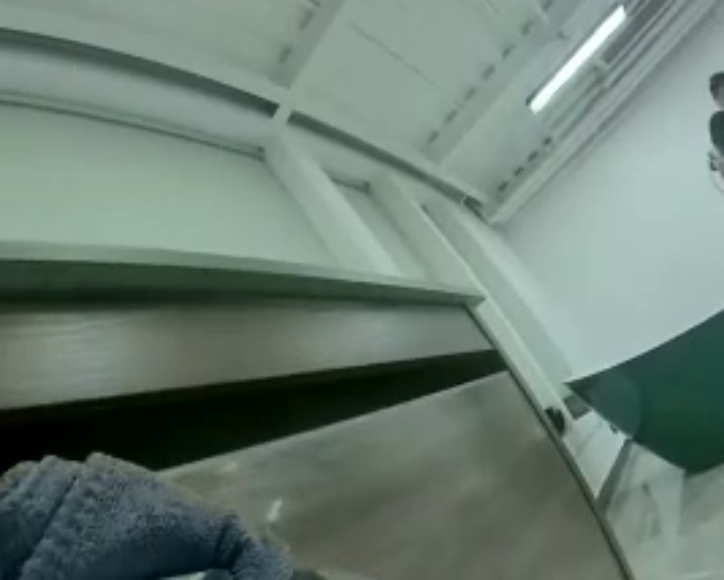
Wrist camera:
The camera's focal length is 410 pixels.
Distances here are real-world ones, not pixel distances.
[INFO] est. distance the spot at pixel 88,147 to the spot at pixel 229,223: 0.64 m
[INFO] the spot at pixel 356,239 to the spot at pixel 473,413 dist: 1.63 m
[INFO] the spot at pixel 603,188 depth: 3.88 m
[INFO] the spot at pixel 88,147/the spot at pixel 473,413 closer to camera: The spot at pixel 473,413
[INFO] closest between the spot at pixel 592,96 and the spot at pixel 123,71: The spot at pixel 123,71
